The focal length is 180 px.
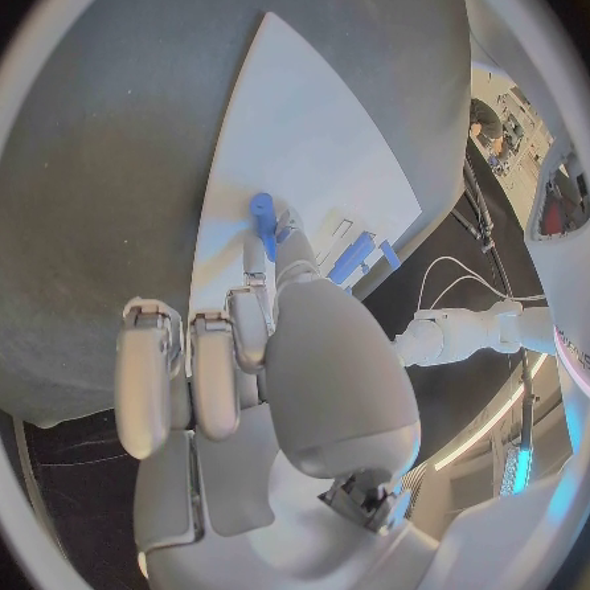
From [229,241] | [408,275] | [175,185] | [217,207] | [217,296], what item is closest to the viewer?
[175,185]

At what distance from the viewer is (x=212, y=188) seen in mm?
83

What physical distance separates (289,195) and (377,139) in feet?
0.271

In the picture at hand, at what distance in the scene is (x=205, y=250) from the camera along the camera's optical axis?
0.365 ft

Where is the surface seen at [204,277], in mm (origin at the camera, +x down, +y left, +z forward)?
(-11, 72, 130)

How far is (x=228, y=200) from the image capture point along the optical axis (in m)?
0.094

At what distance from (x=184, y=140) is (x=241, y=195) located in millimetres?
42

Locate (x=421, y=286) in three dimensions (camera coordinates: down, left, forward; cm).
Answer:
(-3.0, -54.3, 66.1)

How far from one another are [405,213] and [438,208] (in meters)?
0.253

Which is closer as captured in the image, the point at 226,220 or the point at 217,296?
the point at 226,220

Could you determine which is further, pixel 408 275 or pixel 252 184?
pixel 408 275

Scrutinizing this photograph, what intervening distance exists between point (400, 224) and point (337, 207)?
0.641ft

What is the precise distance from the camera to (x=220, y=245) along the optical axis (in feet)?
0.380

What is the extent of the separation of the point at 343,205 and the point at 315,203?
0.121 ft

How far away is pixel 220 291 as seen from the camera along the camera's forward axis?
6.11 inches

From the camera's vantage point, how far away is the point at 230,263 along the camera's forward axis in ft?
0.448

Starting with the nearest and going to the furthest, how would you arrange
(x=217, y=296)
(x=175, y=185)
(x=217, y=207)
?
(x=175, y=185) → (x=217, y=207) → (x=217, y=296)

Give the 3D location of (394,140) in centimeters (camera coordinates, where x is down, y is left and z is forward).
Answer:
(-11.0, -9.0, 12.4)

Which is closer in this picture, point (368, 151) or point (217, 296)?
point (368, 151)

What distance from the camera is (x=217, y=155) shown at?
72 millimetres

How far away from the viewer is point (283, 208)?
123mm

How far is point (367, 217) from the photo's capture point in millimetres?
197

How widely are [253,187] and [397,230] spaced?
0.301m
